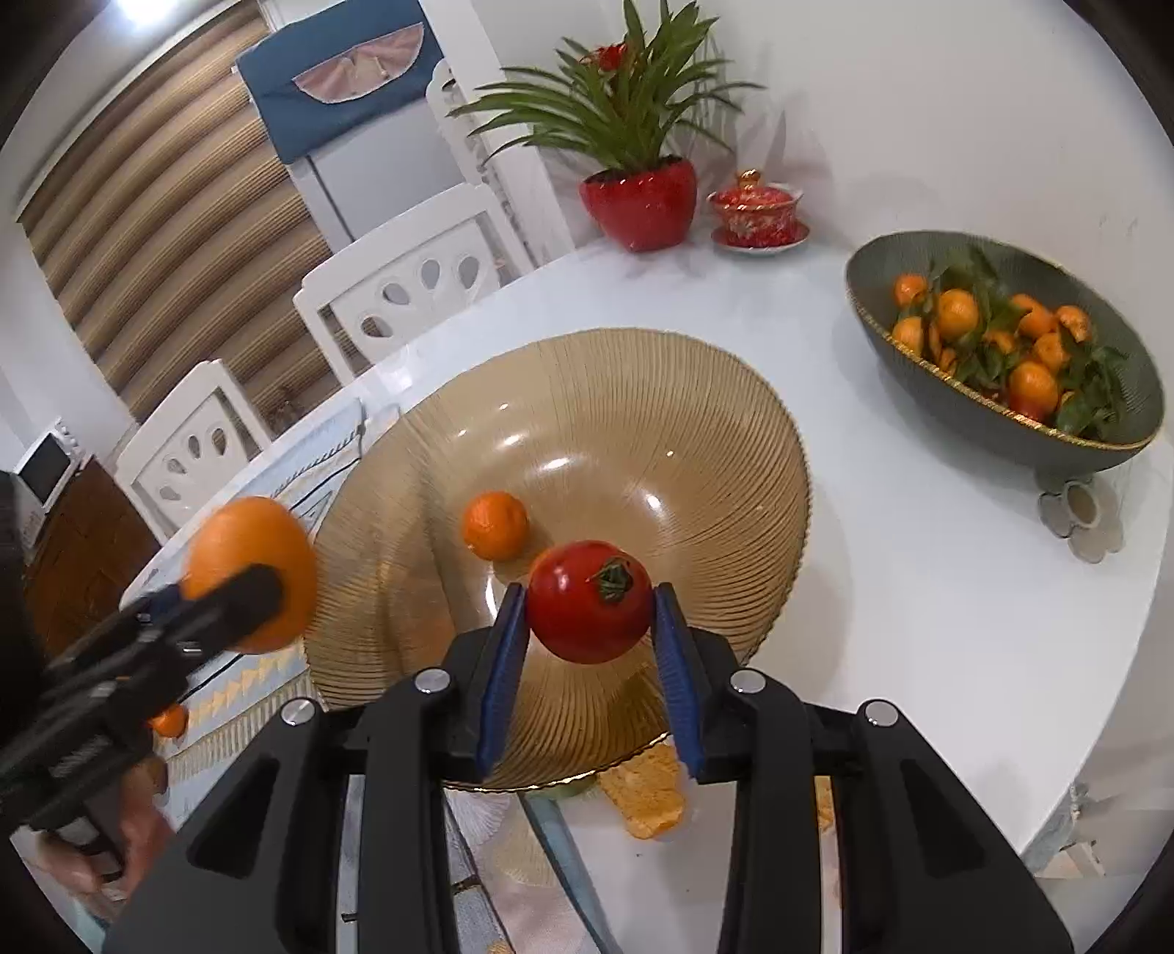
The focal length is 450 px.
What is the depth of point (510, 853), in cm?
15.0
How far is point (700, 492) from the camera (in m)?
0.246
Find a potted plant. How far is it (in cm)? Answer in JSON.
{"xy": [613, 104], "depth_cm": 38.1}
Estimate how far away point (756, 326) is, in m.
0.366
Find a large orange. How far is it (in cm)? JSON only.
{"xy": [495, 525], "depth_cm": 25.8}
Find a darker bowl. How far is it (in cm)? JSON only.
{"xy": [886, 263], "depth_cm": 27.0}
